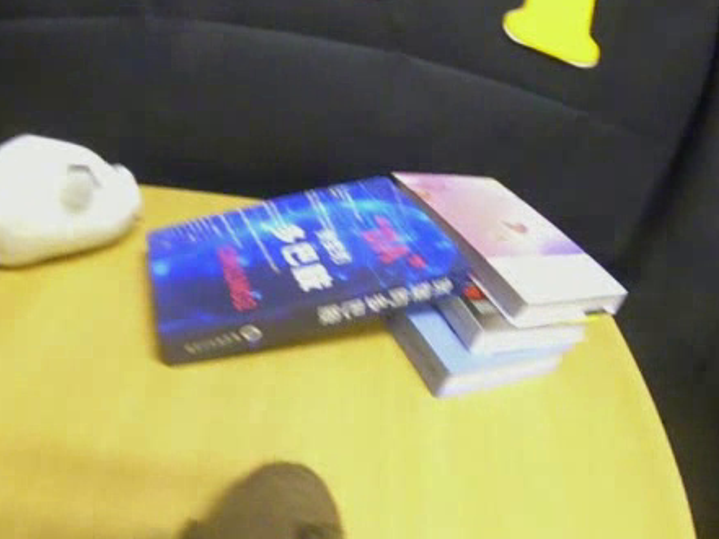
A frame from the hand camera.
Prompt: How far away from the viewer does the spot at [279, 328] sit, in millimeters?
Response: 420 mm, roughly.

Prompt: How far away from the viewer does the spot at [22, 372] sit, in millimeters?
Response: 360 mm, roughly.

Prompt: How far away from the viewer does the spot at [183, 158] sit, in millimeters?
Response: 719 mm, roughly.

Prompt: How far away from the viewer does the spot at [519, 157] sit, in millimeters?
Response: 761 mm, roughly.

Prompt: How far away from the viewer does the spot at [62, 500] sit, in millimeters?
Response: 274 mm, roughly.

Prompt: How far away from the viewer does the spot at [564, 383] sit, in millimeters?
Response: 499 mm, roughly.

